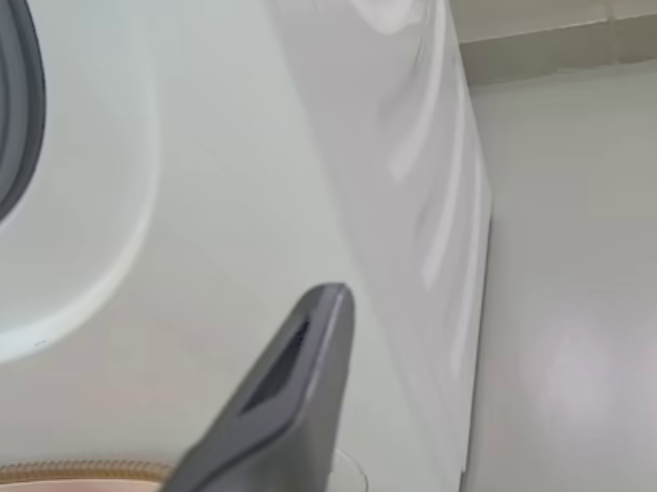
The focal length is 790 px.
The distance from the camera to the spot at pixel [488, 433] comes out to 70.5 centimeters.
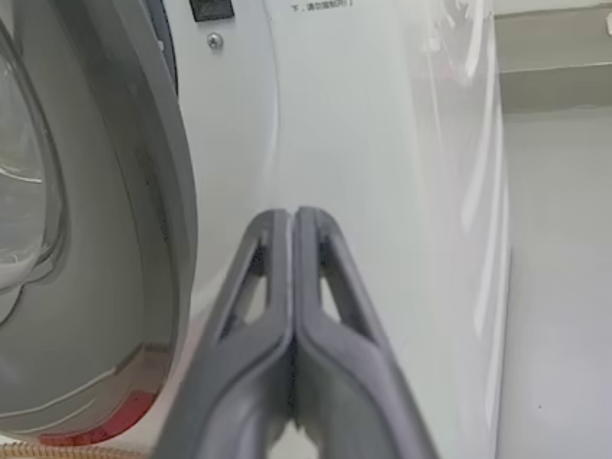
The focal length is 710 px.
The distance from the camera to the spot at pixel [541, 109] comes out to 124.1 centimeters.
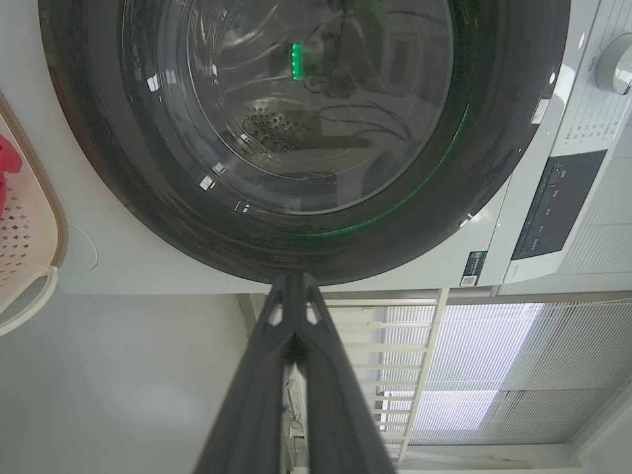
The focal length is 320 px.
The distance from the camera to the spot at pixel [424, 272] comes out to 51.3 centimeters.
